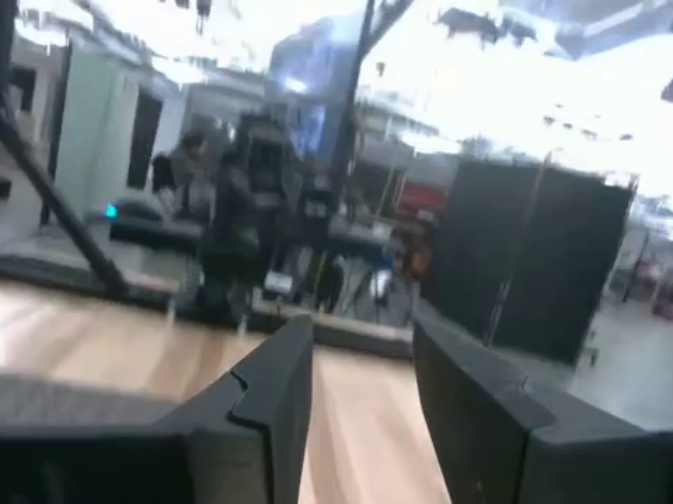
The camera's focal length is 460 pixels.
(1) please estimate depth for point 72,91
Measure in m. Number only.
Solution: 3.78
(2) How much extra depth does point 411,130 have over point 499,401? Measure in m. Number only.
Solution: 3.96
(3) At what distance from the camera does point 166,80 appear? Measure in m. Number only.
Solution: 3.94
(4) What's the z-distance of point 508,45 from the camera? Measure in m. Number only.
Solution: 3.96
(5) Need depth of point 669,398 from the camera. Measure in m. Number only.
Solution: 3.73
